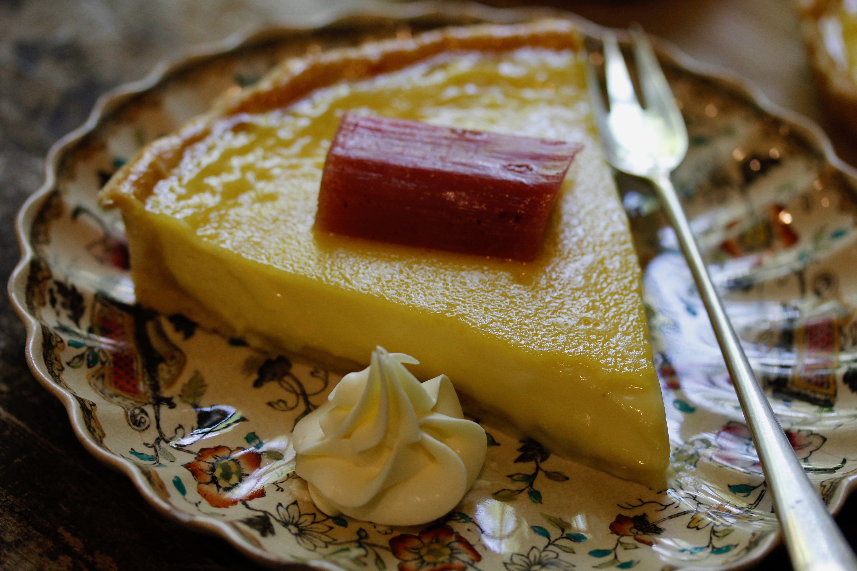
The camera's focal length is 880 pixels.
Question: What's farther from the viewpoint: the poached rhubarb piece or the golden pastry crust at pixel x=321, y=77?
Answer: golden pastry crust

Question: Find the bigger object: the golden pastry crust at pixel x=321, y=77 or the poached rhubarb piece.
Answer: golden pastry crust

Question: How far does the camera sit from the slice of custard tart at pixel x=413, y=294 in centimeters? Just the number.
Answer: 16.9

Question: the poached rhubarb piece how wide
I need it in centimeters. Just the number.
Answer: 2.3

